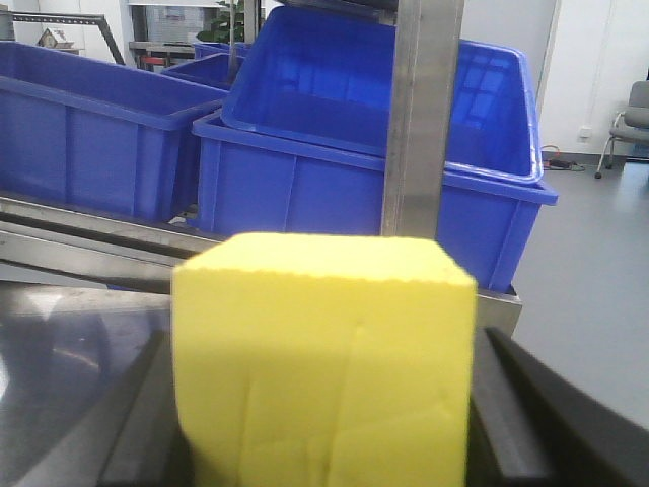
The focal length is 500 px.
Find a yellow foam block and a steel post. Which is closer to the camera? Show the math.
Yellow foam block: at (325, 355), depth ≈ 7.9 cm
Steel post: at (421, 123), depth ≈ 54.0 cm
Depths: 7.9 < 54.0
Answer: yellow foam block
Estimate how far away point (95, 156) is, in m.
0.676
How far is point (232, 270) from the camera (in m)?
0.077
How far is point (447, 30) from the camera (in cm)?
50.0
